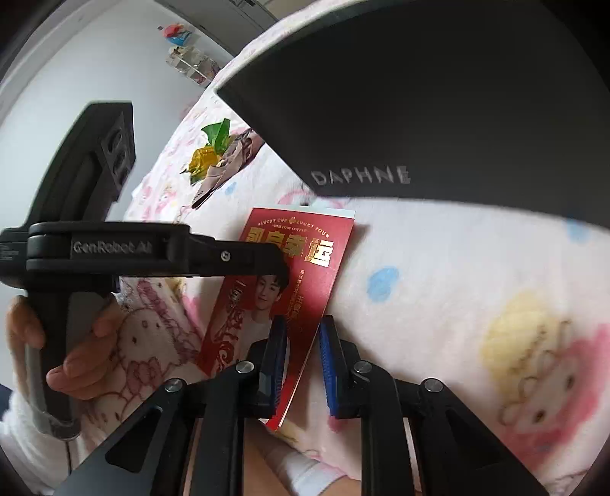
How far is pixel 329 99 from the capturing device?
0.076m

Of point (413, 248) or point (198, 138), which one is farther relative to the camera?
point (198, 138)

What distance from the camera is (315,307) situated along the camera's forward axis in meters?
0.116

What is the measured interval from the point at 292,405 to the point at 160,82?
2.650 meters

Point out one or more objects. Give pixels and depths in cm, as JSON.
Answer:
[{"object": "box", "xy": [438, 95], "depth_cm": 5.3}, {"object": "card", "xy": [289, 290], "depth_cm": 12.7}]

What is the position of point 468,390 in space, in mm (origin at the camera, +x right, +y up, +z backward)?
(62, -48, -61)

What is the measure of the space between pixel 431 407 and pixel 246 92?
0.470 feet

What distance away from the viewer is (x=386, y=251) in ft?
0.350

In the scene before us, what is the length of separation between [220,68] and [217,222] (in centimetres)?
268.5

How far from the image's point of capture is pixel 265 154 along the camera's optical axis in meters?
0.203

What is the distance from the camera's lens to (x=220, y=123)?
326 mm

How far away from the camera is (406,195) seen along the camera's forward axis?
0.357 feet

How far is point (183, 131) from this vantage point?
692 mm

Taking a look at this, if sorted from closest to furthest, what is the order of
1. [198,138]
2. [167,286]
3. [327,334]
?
1. [327,334]
2. [167,286]
3. [198,138]

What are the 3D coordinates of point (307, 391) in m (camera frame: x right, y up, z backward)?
(0.003, -0.065, -0.104)

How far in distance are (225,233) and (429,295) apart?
0.499ft

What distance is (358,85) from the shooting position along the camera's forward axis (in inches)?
2.55

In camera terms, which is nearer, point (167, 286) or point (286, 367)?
point (286, 367)
